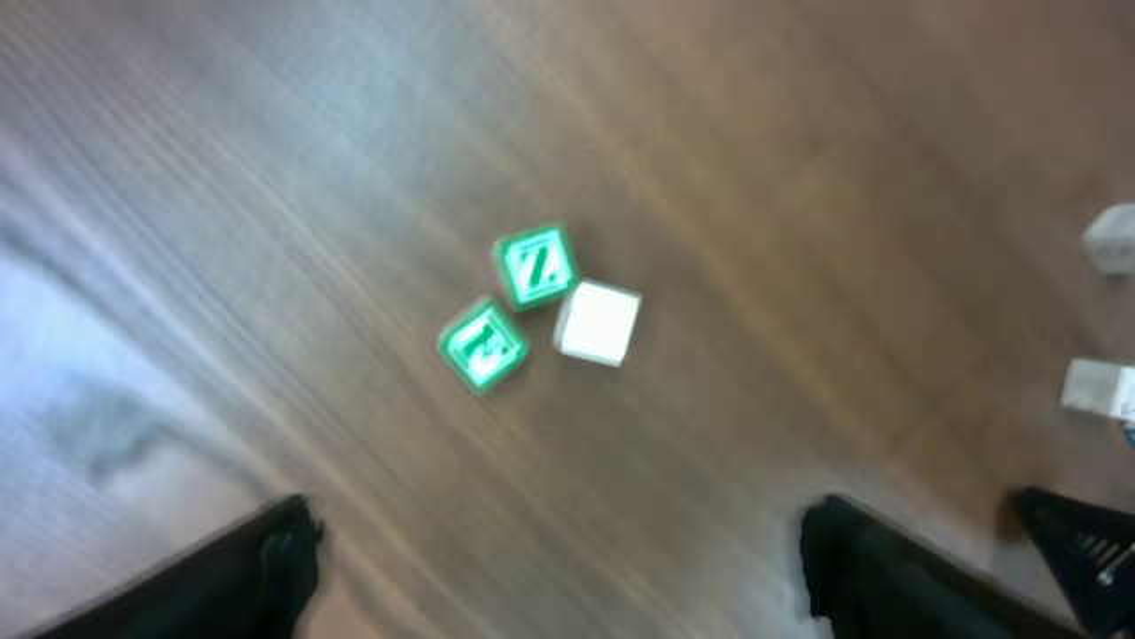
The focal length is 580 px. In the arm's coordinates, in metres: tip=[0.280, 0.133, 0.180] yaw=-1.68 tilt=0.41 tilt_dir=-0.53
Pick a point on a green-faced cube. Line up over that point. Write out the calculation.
Green-faced cube: at (483, 345)
Going straight down, the gripper lands at: (500, 368)
Gap right in the image ≈ -0.007 m
Gap up in the image ≈ 0.010 m
Image right, in the arm's axes = (cos(yaw), sin(yaw)) = (cos(-1.68), sin(-1.68)) = (-0.109, -0.994)
Image up, in the arm's axes = (-sin(yaw), cos(yaw)) = (0.994, -0.109)
Move = gap right × image right + gap up × image up = -0.007 × (-0.109, -0.994) + 0.010 × (0.994, -0.109) = (0.011, 0.006) m
Target = tip + move = (0.280, 0.133) + (0.011, 0.006) = (0.291, 0.139) m
Distance to move = √(0.011² + 0.006²) = 0.013 m
Lined up before the move (within 0.02 m)? 0.013 < 0.02, so yes
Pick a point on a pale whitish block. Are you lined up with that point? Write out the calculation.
Pale whitish block: at (600, 307)
Going straight down, the gripper lands at: (500, 368)
Gap right in the image ≈ 0.044 m
Gap up in the image ≈ 0.026 m
Image right, in the arm's axes = (cos(yaw), sin(yaw)) = (cos(-1.68), sin(-1.68)) = (-0.109, -0.994)
Image up, in the arm's axes = (-sin(yaw), cos(yaw)) = (0.994, -0.109)
Move = gap right × image right + gap up × image up = 0.044 × (-0.109, -0.994) + 0.026 × (0.994, -0.109) = (0.021, -0.047) m
Target = tip + move = (0.280, 0.133) + (0.021, -0.047) = (0.301, 0.086) m
Distance to move = √(0.021² + (-0.047)²) = 0.051 m
Lined up (within 0.02 m)? 0.051 ≥ 0.02, so no
